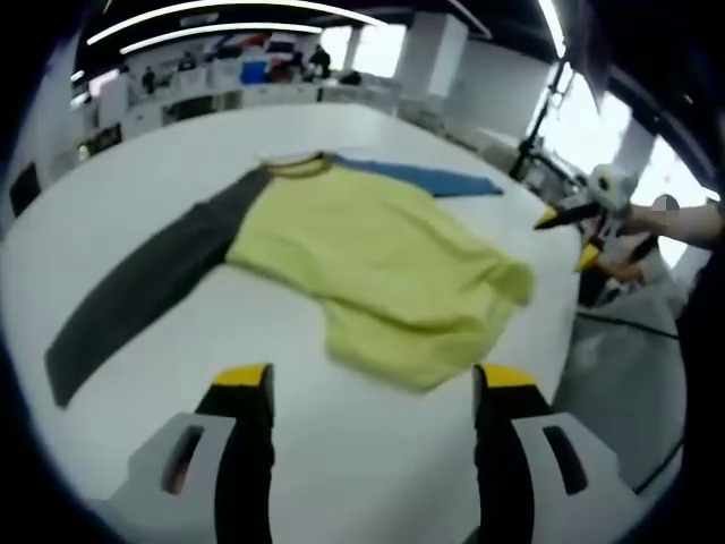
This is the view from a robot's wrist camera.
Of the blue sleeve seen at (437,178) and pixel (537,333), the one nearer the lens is pixel (537,333).
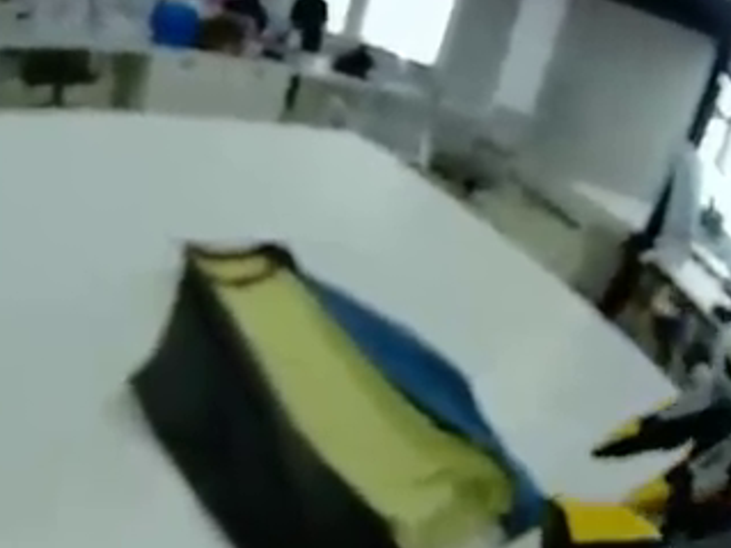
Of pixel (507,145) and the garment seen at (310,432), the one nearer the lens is the garment seen at (310,432).
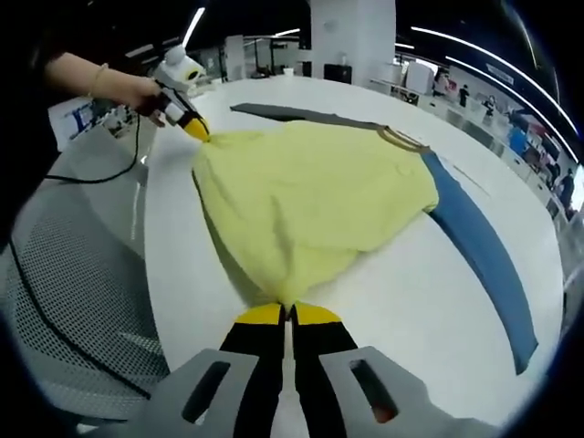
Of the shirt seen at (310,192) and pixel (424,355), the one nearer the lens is pixel (424,355).
